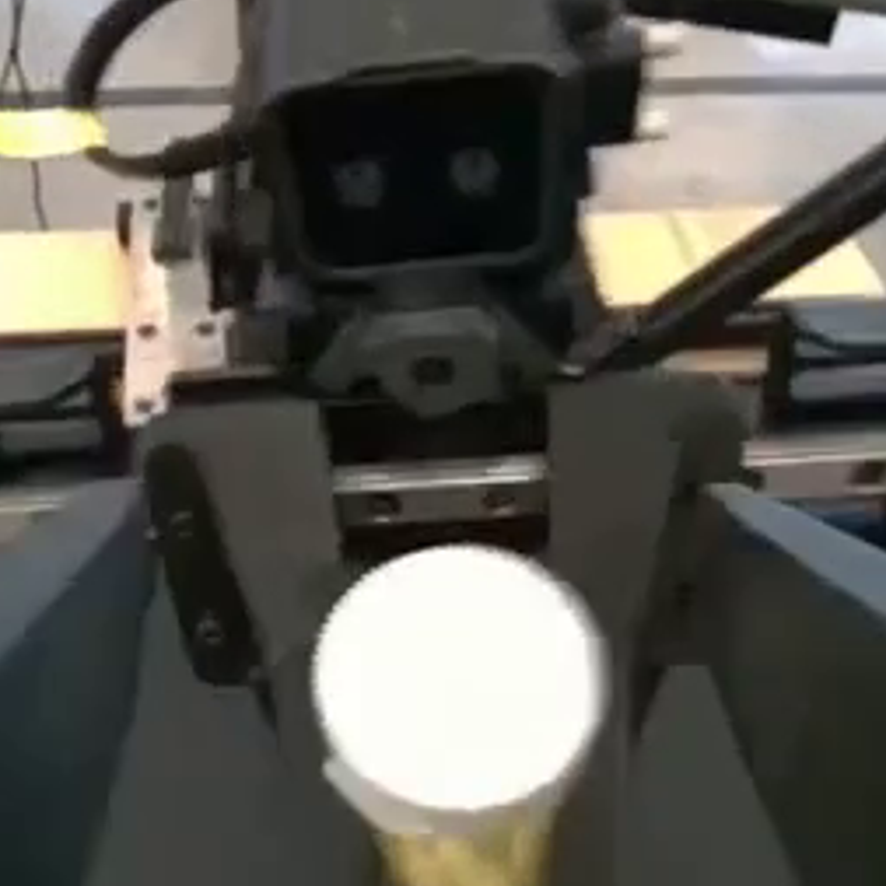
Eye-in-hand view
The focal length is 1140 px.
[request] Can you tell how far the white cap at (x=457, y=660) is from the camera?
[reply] I'd estimate 10.6 centimeters.
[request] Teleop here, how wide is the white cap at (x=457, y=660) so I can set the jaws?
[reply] Around 2.7 centimeters across.
